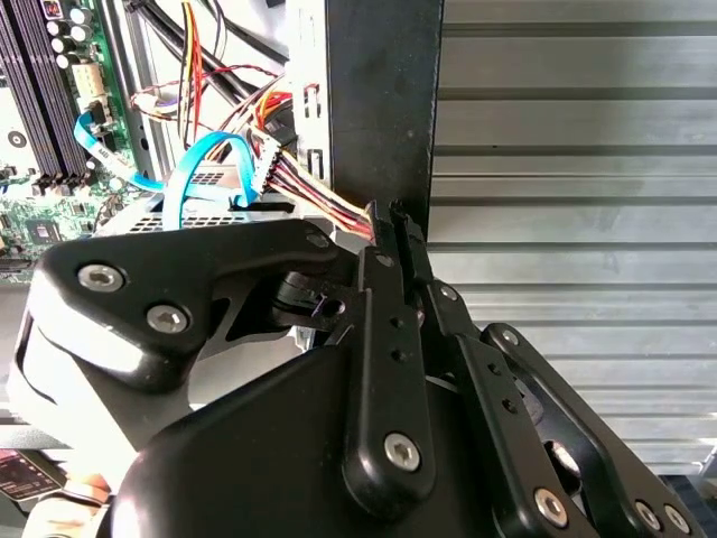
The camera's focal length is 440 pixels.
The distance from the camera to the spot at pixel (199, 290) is 8.4 cm.
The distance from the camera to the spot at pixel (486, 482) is 7.5 cm.
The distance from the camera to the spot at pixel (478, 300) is 39.6 cm.
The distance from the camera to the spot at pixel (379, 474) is 6.2 cm.
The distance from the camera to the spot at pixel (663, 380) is 44.2 cm.
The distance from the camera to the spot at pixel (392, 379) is 8.0 cm.
